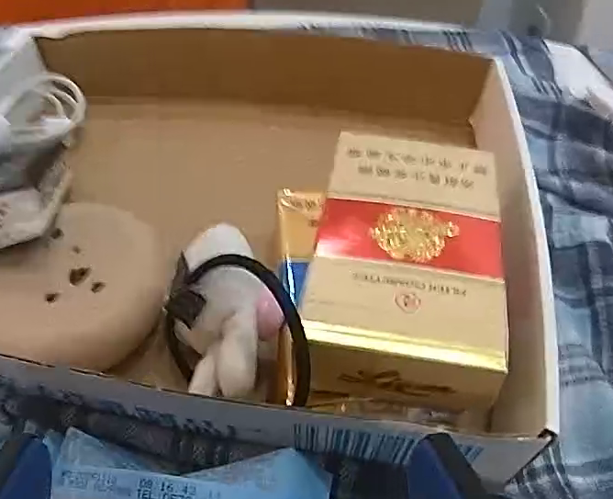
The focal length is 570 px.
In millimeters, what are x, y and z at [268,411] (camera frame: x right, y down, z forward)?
(-9, 38, 130)

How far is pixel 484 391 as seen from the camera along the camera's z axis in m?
0.14

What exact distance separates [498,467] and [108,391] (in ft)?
0.35

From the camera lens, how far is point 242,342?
154mm

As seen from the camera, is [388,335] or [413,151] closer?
[388,335]

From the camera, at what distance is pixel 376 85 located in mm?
264

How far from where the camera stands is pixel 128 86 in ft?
0.92

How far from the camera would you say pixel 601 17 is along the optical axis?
994mm

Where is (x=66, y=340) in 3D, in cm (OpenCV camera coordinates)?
(-7.6, 2.8, 16.6)

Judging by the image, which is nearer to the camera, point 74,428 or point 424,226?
point 74,428

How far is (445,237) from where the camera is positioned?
16.1 cm

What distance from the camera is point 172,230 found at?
0.22 metres

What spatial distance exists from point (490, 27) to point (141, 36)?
1484 mm

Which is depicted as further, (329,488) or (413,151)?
(413,151)

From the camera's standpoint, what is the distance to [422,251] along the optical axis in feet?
0.52

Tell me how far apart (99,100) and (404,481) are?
0.24 m

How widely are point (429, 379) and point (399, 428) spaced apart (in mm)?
17

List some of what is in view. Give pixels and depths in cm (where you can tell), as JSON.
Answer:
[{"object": "black hair tie", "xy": [233, 314]}, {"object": "cardboard box", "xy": [530, 241], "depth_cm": 17.0}]
